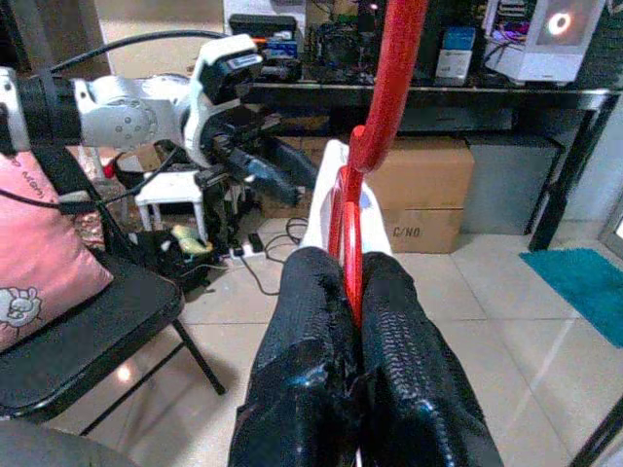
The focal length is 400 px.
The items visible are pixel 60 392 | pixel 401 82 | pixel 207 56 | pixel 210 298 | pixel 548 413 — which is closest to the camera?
pixel 401 82

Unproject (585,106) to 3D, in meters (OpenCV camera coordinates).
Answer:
(0.877, -0.387, 1.215)

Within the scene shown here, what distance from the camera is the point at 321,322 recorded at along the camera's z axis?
6.7 centimetres

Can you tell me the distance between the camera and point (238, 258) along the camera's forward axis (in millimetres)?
1508

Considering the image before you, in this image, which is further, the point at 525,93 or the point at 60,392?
the point at 525,93

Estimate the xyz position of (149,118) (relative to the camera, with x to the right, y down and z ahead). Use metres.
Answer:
(-0.143, -0.101, 0.353)

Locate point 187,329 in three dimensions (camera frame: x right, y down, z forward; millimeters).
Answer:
(-380, 316, 1236)

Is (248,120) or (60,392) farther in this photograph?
(60,392)

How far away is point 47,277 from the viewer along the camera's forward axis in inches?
30.55

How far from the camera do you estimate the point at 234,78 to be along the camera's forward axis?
29.8cm

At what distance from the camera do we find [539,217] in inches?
60.74

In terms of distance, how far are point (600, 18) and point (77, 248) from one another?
155.1 centimetres

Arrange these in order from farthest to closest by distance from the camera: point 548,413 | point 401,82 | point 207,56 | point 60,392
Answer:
point 548,413 → point 60,392 → point 207,56 → point 401,82

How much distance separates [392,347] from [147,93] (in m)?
0.358

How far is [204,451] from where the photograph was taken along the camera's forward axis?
92.9 cm

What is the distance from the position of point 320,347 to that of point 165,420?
110.6 centimetres

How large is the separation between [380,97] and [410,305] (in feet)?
0.128

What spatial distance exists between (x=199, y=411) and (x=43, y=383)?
0.413 metres

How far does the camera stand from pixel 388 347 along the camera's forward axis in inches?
2.41

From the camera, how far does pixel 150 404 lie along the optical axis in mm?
1031

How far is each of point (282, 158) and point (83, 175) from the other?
0.755m

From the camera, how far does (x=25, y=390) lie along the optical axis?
0.690 m

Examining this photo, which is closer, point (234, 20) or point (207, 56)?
point (207, 56)
